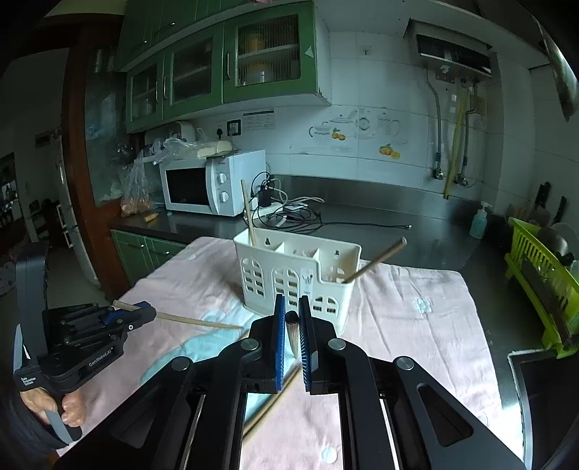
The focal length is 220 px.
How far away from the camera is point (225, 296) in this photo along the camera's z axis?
44.0 cm

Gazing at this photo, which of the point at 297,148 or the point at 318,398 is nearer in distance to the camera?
the point at 318,398

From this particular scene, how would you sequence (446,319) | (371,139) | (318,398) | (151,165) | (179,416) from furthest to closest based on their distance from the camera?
(151,165) > (371,139) > (446,319) > (318,398) > (179,416)

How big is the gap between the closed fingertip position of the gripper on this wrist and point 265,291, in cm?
23.9

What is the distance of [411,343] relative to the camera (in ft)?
1.02

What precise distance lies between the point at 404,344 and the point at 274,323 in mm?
327

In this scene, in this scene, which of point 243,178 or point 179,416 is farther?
point 243,178

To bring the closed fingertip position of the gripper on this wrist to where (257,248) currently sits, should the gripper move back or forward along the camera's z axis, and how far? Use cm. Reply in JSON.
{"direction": "forward", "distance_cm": 19.7}

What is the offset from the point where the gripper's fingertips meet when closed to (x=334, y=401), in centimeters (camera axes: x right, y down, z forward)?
(6.0, 17.1, 11.0)

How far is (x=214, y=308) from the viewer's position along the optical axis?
1.333 feet

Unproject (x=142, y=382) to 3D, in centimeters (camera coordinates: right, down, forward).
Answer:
(-22.6, 21.1, 24.1)

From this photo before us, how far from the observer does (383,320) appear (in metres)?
0.37

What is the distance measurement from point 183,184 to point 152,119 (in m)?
0.42

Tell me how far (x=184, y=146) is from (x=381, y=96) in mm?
910

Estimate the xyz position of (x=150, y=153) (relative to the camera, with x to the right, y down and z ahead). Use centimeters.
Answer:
(-80.6, -54.4, 104.1)

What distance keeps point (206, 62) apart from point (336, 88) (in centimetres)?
58.6

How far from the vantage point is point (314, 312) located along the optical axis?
0.34 meters

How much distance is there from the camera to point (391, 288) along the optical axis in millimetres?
447

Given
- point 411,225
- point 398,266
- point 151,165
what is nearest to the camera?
point 398,266

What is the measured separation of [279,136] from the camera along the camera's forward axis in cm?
100.4

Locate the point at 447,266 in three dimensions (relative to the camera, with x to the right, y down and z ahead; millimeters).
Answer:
(469, 60, 537)

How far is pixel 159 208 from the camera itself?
1050 millimetres

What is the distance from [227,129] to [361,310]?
1115 mm

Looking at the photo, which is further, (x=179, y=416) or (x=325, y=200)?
(x=325, y=200)

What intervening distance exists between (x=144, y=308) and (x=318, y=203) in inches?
36.95

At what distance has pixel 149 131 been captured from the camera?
1.03 meters

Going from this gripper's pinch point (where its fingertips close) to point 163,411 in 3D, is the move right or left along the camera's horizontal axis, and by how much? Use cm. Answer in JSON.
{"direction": "left", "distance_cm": 3.5}
